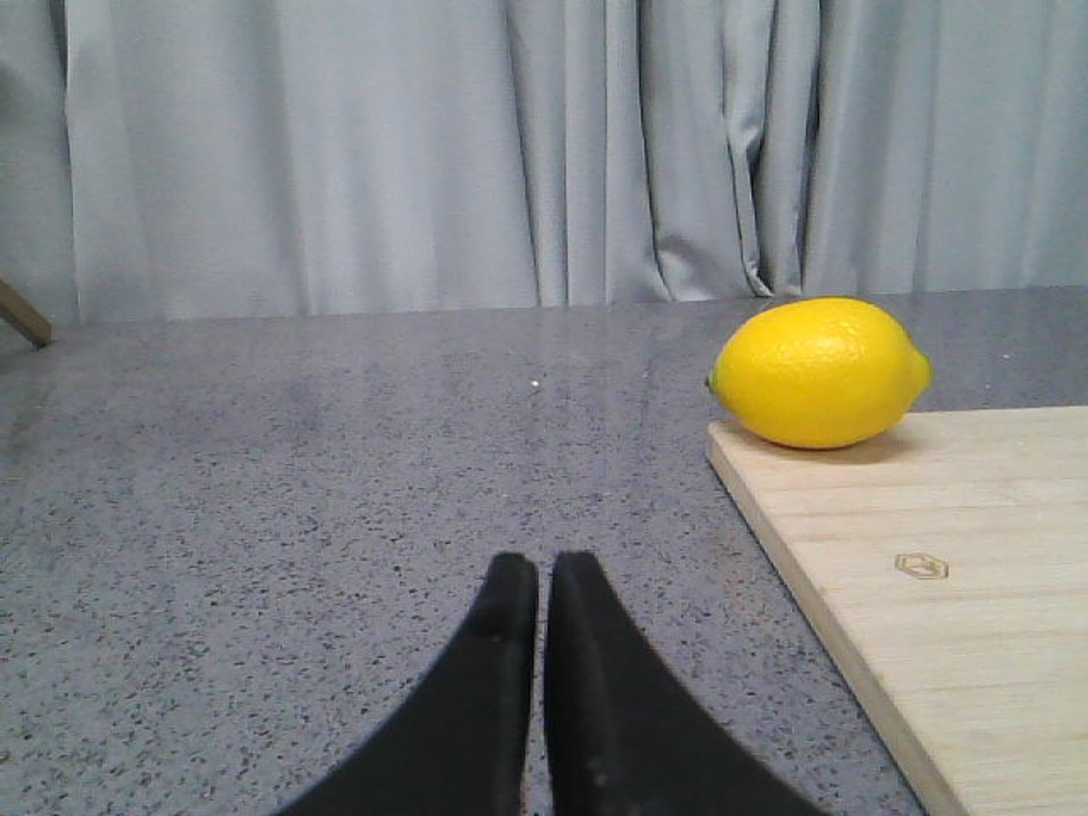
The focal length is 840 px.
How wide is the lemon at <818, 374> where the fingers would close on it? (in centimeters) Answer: The lemon at <818, 374>: about 7.4 centimeters.
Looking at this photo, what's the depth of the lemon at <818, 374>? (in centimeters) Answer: Roughly 34.5 centimeters.
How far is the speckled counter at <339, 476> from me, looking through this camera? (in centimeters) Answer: It's 40.5 centimeters away.
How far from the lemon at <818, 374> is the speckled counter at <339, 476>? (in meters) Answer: Approximately 0.226 meters.
